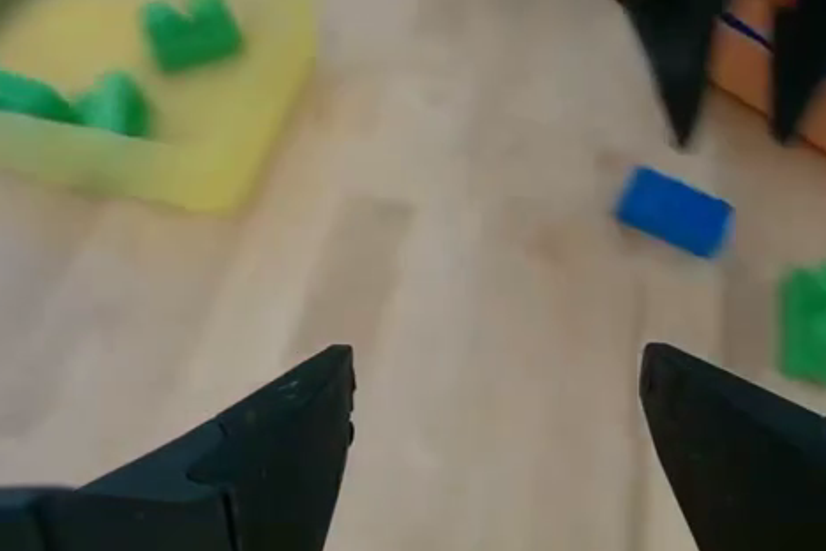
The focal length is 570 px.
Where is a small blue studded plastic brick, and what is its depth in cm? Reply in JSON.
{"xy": [664, 207], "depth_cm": 33.9}
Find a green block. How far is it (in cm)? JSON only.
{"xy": [195, 39], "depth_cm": 38.9}
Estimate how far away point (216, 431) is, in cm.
7.2
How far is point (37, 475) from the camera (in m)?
0.270
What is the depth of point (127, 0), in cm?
42.6
